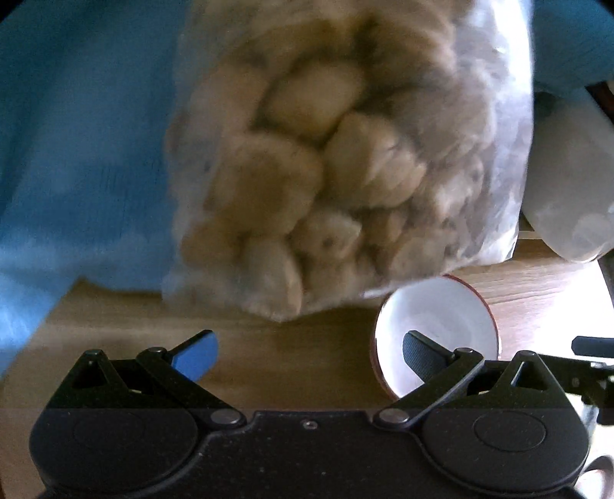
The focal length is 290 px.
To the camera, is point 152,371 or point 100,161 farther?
point 100,161

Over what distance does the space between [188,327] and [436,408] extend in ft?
0.558

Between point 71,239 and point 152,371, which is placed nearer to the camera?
point 152,371

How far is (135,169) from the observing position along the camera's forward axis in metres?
0.124

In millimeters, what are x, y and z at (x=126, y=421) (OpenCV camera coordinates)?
(-42, 36, 48)

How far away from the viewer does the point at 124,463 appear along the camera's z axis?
0.036m

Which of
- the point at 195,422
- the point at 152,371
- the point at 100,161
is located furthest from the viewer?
the point at 100,161

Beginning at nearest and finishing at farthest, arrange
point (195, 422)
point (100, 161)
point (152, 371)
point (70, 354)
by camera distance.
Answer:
point (195, 422), point (152, 371), point (100, 161), point (70, 354)

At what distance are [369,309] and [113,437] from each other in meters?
0.179

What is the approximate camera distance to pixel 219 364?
0.174m

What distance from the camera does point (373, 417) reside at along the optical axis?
58 mm

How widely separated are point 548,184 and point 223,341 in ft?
0.771

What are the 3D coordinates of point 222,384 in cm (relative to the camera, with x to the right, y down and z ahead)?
(-5.7, 7.7, 16.9)

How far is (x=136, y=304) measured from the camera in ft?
0.608

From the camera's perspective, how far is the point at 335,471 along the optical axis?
1.69 inches

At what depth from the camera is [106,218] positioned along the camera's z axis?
0.131 m

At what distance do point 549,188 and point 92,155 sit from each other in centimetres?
26.9

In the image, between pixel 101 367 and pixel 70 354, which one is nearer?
pixel 101 367

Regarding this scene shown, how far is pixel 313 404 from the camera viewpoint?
16.8cm

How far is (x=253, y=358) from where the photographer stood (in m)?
0.178

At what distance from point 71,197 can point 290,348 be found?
174 millimetres

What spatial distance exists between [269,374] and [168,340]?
0.074 meters

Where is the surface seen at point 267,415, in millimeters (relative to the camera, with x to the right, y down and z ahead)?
(-10, 35, 59)
